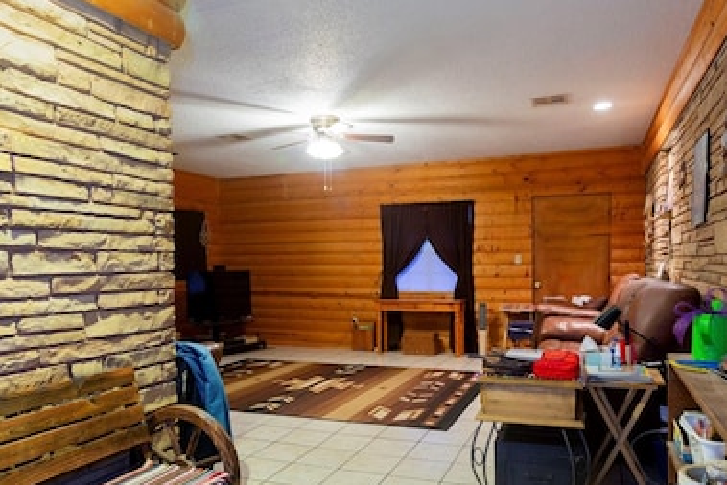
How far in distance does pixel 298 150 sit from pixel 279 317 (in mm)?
2784

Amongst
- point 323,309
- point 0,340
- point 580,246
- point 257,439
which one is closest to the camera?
point 0,340

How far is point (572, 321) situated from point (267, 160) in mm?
4194

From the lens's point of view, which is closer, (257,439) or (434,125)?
(257,439)

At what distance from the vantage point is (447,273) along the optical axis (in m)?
7.09

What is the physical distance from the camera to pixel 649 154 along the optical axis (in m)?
5.59

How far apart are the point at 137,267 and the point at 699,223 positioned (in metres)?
3.16

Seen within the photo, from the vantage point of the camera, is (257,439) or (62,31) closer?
(62,31)

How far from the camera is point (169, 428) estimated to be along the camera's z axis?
222 centimetres

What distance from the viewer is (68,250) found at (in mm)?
1880

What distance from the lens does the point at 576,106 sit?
15.2 ft

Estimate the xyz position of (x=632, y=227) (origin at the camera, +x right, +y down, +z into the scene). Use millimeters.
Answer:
(3215, -155, 6252)

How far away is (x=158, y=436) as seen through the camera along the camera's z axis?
220 centimetres

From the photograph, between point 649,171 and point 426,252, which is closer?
point 649,171

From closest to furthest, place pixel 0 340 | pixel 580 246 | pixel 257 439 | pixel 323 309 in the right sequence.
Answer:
pixel 0 340 → pixel 257 439 → pixel 580 246 → pixel 323 309

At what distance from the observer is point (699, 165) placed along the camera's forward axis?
3209 mm

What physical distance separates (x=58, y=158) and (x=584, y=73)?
3.44 meters

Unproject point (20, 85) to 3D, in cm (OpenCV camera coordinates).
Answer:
(-112, -50, 177)

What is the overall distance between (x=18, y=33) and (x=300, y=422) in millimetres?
3009

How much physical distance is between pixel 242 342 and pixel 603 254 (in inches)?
191

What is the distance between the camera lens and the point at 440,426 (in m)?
3.72

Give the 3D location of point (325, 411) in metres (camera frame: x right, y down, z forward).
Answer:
(-0.31, 1.39, 4.17)

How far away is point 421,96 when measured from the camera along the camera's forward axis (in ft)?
14.3
